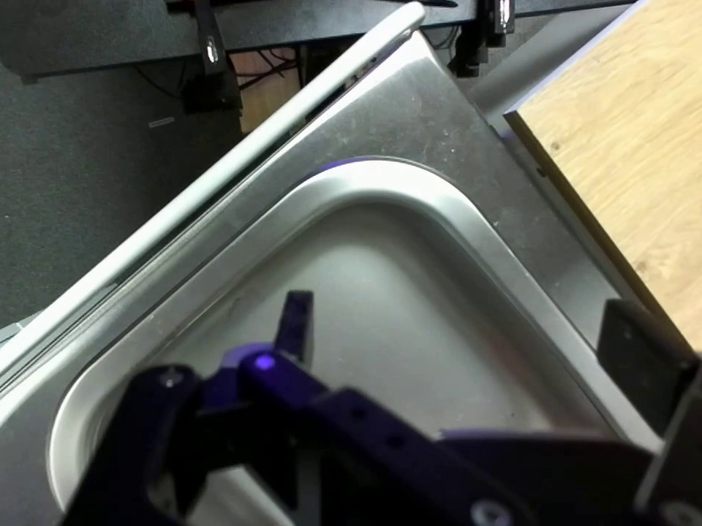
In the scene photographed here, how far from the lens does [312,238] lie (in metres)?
0.55

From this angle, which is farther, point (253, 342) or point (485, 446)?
point (253, 342)

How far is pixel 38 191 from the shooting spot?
1.35m

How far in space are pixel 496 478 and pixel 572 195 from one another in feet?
1.31

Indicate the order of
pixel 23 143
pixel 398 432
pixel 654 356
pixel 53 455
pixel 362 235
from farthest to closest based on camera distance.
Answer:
1. pixel 23 143
2. pixel 362 235
3. pixel 53 455
4. pixel 654 356
5. pixel 398 432

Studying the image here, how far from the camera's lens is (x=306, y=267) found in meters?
0.56

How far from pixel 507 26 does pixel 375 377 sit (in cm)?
37.7

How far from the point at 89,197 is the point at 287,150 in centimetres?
112.5

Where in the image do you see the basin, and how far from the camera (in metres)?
(401, 174), 0.417 metres

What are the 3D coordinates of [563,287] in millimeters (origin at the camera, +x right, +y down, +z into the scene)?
(183, 21, 464)

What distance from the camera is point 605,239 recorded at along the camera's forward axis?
447 mm

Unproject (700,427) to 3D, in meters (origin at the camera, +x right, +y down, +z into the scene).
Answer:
(0.060, 0.028, 0.092)

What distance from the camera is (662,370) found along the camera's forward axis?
0.13 m

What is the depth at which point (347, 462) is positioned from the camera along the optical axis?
0.277 ft

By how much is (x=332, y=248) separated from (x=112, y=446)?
1.552 feet

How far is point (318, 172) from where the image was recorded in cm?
41.7

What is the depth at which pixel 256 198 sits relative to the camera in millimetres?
425
